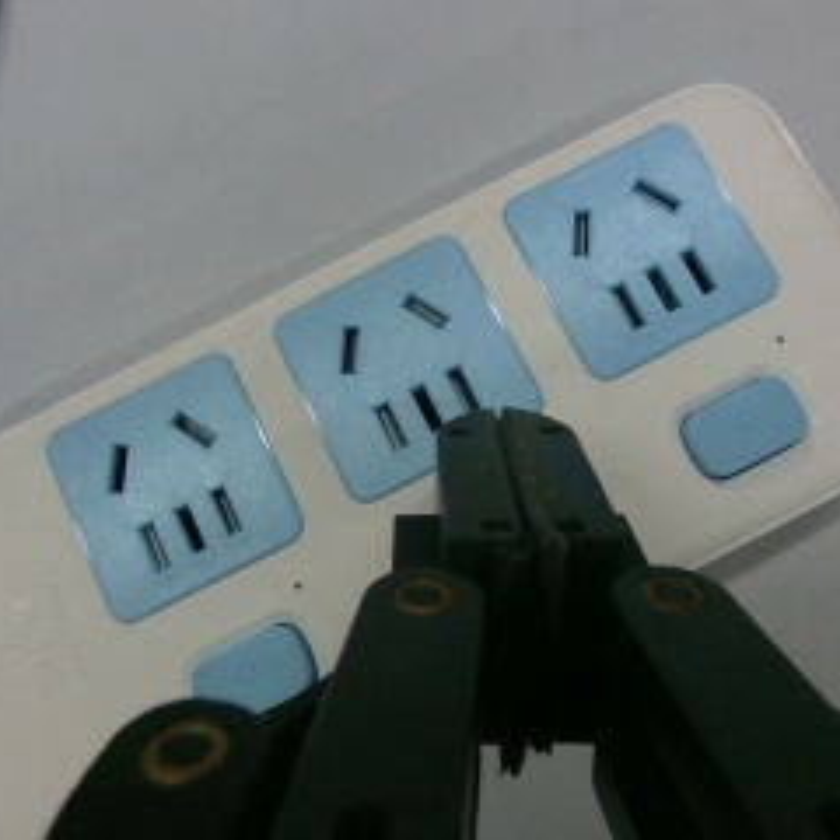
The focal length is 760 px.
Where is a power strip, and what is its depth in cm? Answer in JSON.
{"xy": [397, 456], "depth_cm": 12.0}
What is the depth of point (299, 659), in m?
0.115
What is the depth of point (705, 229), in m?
0.122
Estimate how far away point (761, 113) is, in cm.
12.6
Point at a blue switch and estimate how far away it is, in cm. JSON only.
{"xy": [743, 425], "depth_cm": 11.6}
